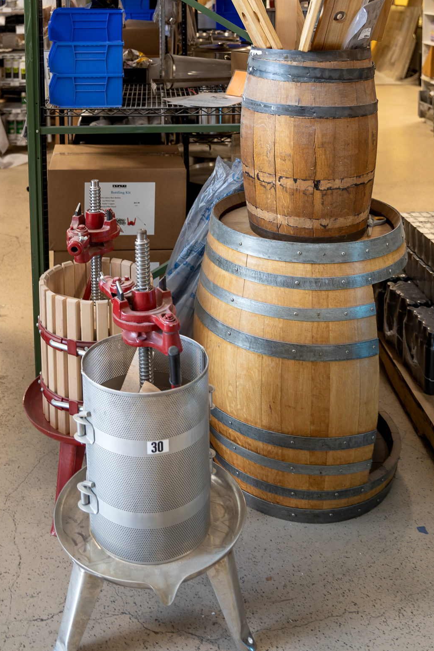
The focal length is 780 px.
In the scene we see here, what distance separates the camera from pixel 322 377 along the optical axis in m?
2.25

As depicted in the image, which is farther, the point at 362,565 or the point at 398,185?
the point at 398,185

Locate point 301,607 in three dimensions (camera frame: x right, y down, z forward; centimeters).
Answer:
(23, 76, 215)

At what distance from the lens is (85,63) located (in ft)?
10.1

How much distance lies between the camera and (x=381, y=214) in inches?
105

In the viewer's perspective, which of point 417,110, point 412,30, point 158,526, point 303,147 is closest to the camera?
point 158,526

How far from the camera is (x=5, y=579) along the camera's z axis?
223cm

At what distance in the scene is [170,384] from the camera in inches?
75.2

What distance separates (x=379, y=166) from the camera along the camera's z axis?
7.50 meters

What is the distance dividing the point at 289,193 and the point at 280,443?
2.42 ft

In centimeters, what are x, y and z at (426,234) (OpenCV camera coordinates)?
(88, -38, 327)

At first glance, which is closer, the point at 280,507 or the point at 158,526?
the point at 158,526

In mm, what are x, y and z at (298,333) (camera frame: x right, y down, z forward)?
(232, 22, 2227)

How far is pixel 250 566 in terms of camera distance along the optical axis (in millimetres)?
2301

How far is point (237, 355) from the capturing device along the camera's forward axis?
7.63 feet

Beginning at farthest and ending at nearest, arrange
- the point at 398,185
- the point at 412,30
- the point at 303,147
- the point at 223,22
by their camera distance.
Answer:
1. the point at 412,30
2. the point at 398,185
3. the point at 223,22
4. the point at 303,147

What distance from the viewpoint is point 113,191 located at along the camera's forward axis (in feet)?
10.9

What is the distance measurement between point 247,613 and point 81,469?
23.1 inches

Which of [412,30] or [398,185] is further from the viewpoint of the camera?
[412,30]

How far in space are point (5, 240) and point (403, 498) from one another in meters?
3.47

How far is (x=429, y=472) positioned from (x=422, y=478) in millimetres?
48

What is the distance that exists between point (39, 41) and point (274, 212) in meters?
1.32

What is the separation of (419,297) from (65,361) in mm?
1522
